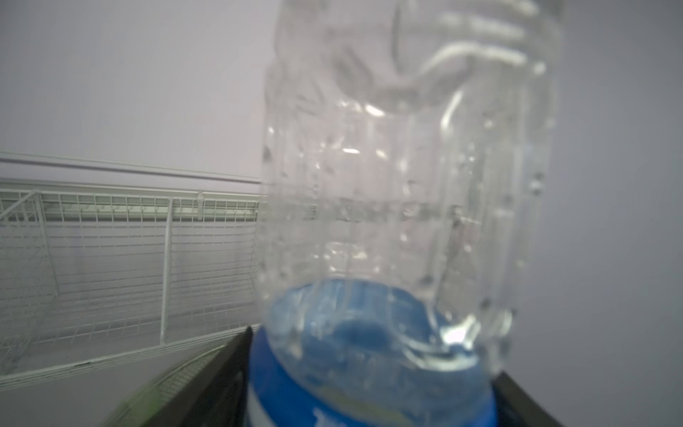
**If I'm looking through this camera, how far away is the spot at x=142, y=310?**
The spot at x=142, y=310 has a depth from the camera of 36.8 centimetres.

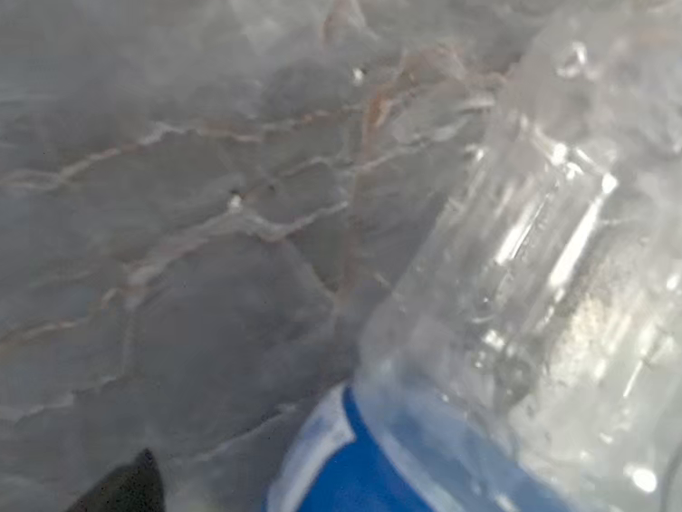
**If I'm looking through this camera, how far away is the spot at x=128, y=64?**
The spot at x=128, y=64 has a depth from the camera of 12.0 centimetres.

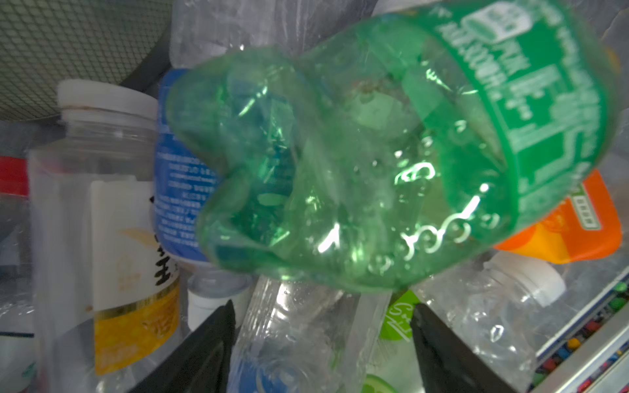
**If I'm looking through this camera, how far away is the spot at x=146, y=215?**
The spot at x=146, y=215 has a depth from the camera of 11.4 centimetres.

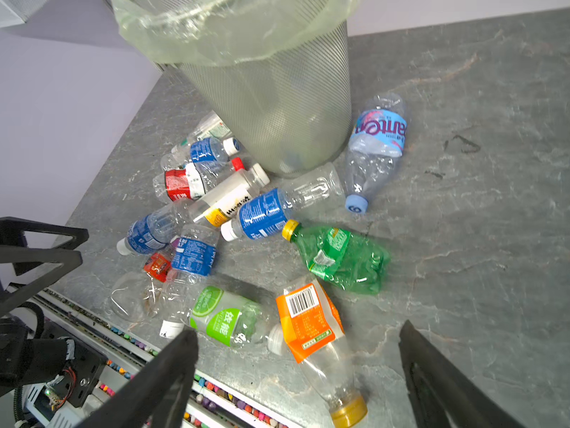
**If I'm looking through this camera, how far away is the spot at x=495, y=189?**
The spot at x=495, y=189 has a depth from the camera of 32.0 centimetres.

